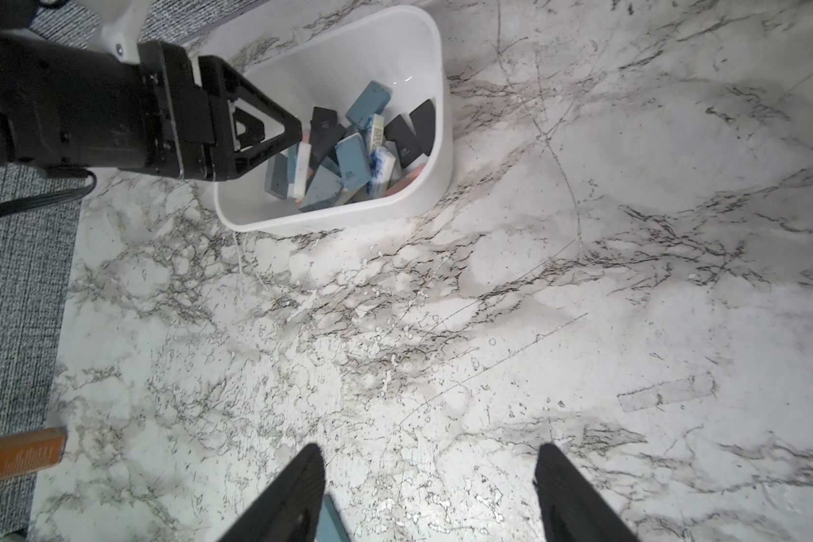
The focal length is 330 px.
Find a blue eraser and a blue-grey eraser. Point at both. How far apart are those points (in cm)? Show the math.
Blue eraser: at (370, 103), depth ≈ 33.6 cm
Blue-grey eraser: at (332, 535), depth ≈ 29.0 cm
Gap in the image plane ≈ 38.3 cm
Depth gap = 33.6 − 29.0 = 4.6 cm
Distance = √(gap in the image plane² + depth gap²) = √(38.3² + 4.6²) = 38.6 cm
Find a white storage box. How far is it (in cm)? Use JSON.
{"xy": [386, 49], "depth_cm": 31.1}
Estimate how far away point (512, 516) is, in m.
0.248
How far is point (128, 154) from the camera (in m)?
0.170
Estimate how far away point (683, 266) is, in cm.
23.1
